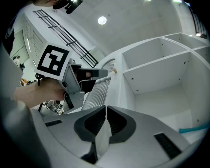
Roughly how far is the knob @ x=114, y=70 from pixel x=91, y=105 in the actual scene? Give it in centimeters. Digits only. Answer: 21.3
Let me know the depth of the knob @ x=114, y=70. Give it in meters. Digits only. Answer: 0.248
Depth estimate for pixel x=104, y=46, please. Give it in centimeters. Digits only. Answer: 361.9
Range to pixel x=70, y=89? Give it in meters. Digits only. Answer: 0.087
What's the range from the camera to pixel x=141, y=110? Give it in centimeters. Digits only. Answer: 25.3
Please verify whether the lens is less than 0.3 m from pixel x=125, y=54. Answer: no
